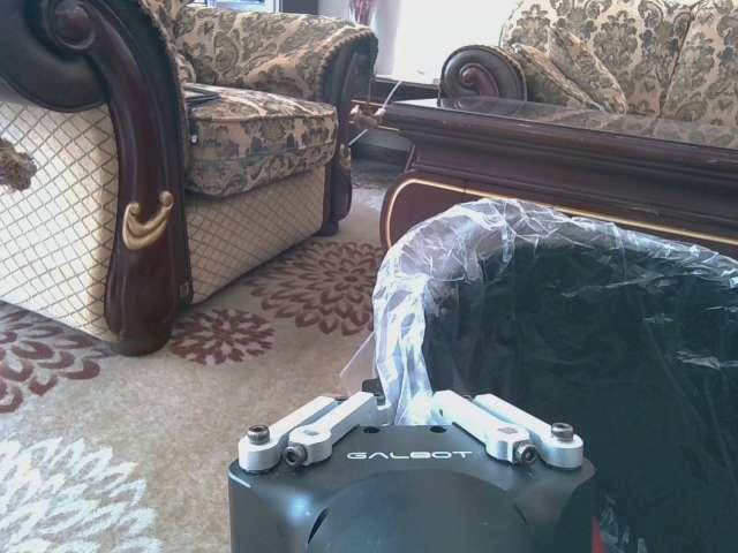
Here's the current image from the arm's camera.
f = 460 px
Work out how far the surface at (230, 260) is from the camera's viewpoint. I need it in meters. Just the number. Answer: 1.091
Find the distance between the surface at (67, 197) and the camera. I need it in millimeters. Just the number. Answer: 768
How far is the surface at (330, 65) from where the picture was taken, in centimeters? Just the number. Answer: 129.2
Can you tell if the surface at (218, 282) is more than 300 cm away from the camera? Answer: No.
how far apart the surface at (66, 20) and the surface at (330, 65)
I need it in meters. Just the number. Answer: 0.802
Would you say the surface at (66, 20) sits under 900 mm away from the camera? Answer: Yes.
